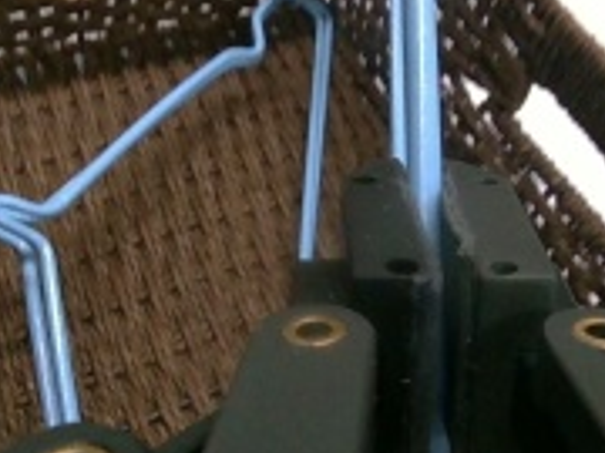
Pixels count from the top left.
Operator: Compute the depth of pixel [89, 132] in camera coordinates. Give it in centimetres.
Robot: 32.9
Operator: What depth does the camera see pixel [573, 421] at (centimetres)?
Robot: 6.9
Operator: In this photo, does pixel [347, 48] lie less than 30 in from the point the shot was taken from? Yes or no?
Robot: yes
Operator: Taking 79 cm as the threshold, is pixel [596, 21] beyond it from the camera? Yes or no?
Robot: no
